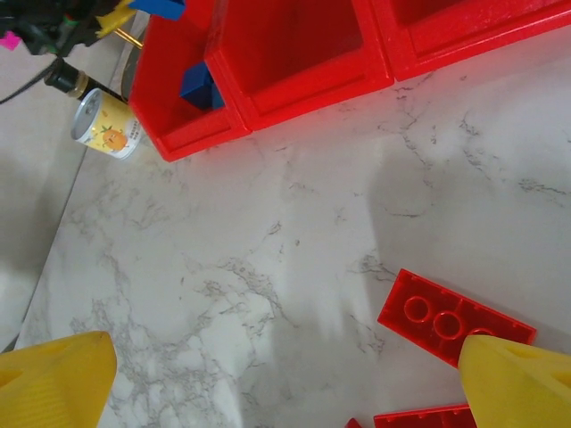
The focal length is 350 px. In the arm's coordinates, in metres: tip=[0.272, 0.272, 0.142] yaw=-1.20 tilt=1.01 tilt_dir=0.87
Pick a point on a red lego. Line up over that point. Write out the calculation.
Red lego: pixel (434, 316)
Spot straight below the gripper: (434, 360)
Offset right in the image ≈ 0.009 m
Offset up in the image ≈ 0.019 m
Image right, in the arm's axes = (cos(yaw), sin(yaw)) = (cos(-1.20), sin(-1.20)) = (0.362, -0.932)
Image up, in the arm's axes = (-sin(yaw), cos(yaw)) = (0.932, 0.362)
Move = offset right × image right + offset up × image up = 0.009 × (0.362, -0.932) + 0.019 × (0.932, 0.362) = (0.021, -0.002) m
Goal = tip + move = (0.272, 0.272) + (0.021, -0.002) = (0.293, 0.270) m
Distance to move = √(0.021² + (-0.002)²) = 0.021 m
Lined up to begin with (within 0.02 m)? 0.021 ≥ 0.02, so no
